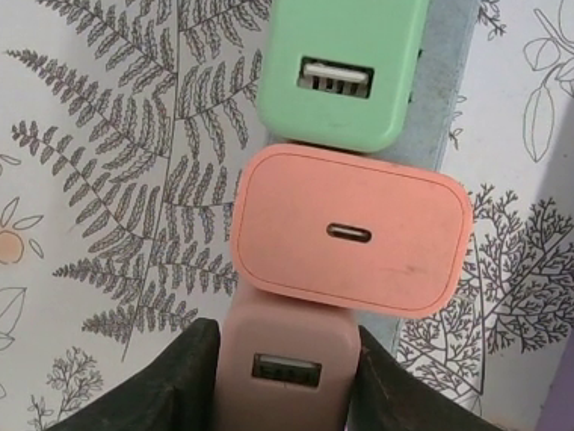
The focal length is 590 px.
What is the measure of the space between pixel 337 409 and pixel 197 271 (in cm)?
8.4

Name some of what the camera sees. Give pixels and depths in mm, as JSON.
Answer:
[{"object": "green plug", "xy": [349, 18], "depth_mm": 100}, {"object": "pink plug", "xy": [349, 230], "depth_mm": 110}]

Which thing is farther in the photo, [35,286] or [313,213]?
[35,286]

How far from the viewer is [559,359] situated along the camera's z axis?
17.8cm

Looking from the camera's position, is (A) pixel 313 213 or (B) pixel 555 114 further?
(B) pixel 555 114

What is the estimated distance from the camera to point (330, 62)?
103 mm

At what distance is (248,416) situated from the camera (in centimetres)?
11.0

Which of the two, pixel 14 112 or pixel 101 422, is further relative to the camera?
pixel 14 112

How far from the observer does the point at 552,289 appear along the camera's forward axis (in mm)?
176

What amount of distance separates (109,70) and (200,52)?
28 millimetres

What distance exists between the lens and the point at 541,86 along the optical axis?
0.170m

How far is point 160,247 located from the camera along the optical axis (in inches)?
7.15

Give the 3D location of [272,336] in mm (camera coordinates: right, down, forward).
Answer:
(-3, 22, 108)

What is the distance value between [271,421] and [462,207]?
0.053 meters

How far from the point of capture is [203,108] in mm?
177

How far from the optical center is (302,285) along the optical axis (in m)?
0.109

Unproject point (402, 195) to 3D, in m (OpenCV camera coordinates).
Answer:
(0.021, -0.003, 0.106)

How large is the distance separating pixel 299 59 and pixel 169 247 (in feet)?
0.313
